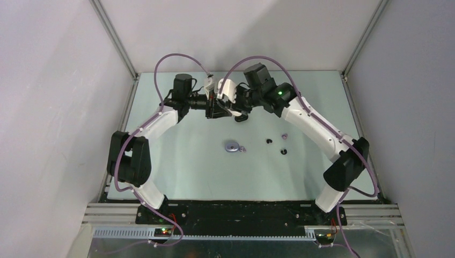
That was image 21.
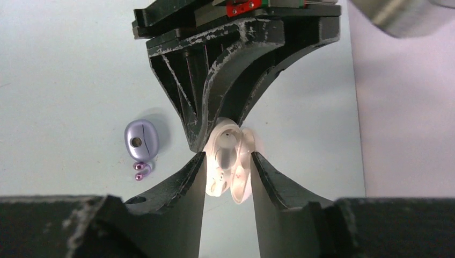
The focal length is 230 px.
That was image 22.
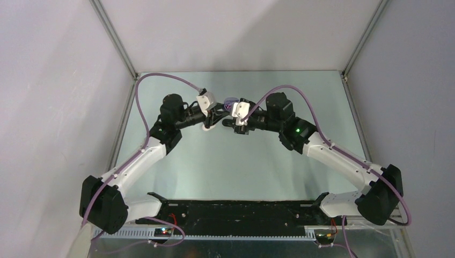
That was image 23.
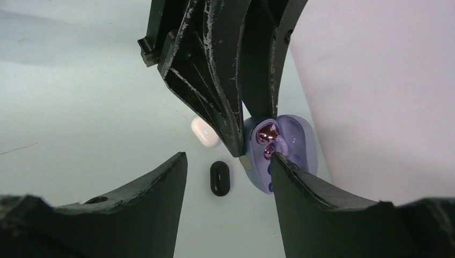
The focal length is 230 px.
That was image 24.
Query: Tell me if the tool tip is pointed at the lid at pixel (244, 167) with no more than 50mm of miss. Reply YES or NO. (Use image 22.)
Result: YES
